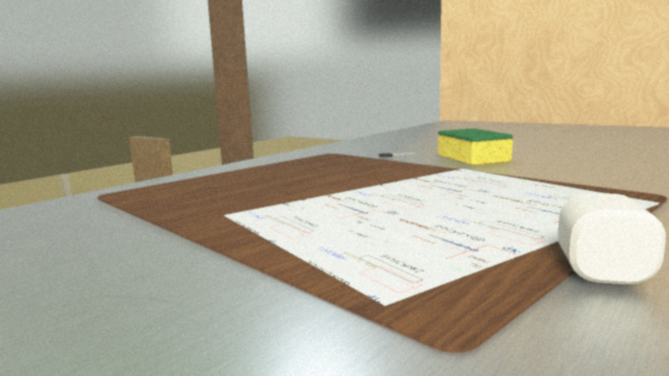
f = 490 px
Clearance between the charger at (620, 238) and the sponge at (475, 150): 29.7 cm
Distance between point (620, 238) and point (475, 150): 35.8 cm
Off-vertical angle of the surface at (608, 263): 0 deg
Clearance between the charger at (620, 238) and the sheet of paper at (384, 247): 1.1 cm
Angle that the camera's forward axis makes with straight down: 77 deg
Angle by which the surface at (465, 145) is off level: 88 deg
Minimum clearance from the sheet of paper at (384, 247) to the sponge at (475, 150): 3.7 cm
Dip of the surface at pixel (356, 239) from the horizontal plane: 0 deg
